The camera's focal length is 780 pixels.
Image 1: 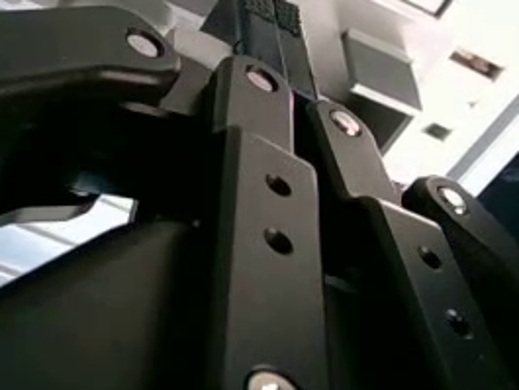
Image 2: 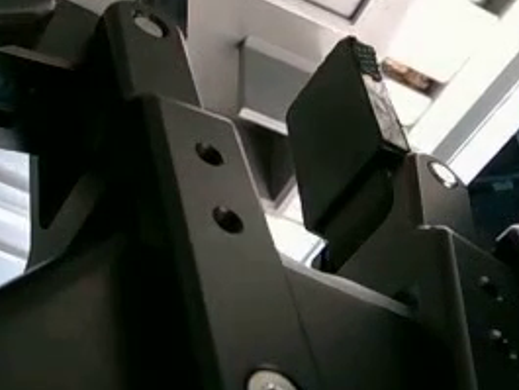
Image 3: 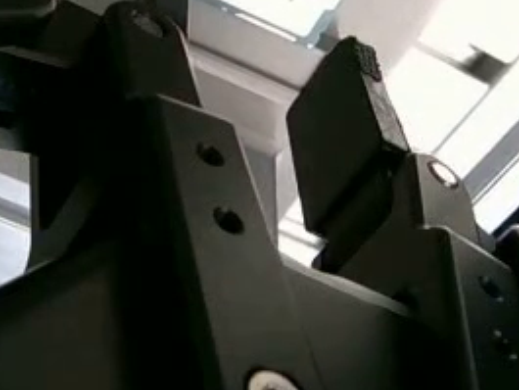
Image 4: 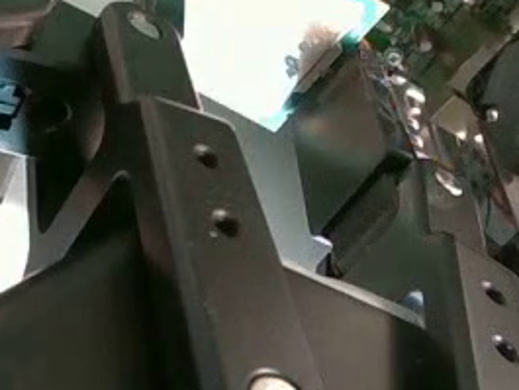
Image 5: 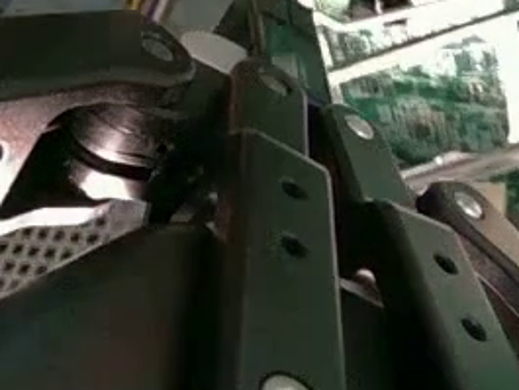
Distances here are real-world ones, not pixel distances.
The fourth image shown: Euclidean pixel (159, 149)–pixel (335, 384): 0.031 m
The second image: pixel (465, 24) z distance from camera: 0.277 m
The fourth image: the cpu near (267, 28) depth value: 0.147 m
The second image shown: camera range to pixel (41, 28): 0.111 m
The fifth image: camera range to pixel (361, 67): 0.195 m
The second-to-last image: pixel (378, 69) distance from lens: 0.150 m
